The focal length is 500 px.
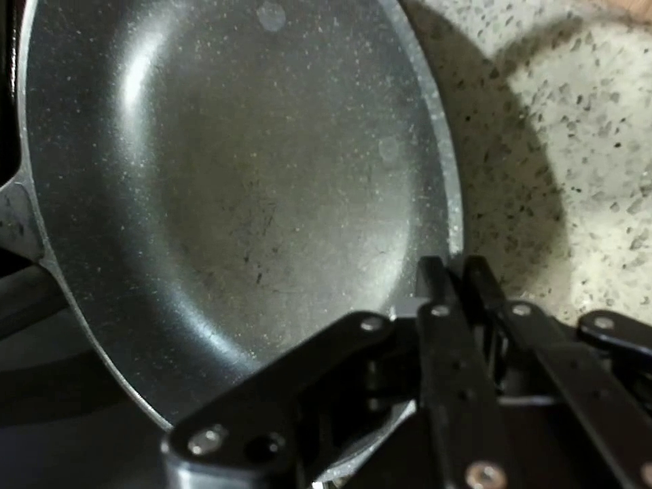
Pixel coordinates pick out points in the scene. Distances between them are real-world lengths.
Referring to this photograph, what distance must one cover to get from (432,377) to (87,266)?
280 millimetres

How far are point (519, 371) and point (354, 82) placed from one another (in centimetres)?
15.8

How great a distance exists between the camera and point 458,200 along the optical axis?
159 millimetres

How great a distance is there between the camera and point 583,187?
0.590 feet

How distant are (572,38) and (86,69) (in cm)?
24.5

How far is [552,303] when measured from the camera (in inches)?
7.76

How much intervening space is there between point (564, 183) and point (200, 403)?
0.23 meters

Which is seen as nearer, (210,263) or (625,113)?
(625,113)

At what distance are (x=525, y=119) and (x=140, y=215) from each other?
9.47 inches

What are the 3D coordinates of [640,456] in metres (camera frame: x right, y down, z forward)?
(0.046, 0.031, 0.069)

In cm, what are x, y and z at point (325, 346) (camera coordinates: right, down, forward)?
(0.0, 2.3, 11.2)

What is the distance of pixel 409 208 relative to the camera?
0.743ft

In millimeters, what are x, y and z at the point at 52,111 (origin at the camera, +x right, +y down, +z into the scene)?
(-151, -74, 291)

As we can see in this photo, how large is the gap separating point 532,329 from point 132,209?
27.4cm

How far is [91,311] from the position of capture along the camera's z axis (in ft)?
1.04

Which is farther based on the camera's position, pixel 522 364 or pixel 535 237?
pixel 535 237

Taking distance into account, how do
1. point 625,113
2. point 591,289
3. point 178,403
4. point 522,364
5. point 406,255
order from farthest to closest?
point 178,403 > point 406,255 > point 591,289 > point 625,113 > point 522,364

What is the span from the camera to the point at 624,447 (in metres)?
0.07

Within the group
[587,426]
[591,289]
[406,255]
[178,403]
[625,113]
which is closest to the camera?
[587,426]

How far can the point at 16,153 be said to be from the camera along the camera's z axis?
1.314 ft

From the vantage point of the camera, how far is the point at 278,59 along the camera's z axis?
248 mm

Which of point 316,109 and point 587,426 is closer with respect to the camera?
point 587,426

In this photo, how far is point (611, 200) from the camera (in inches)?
6.88
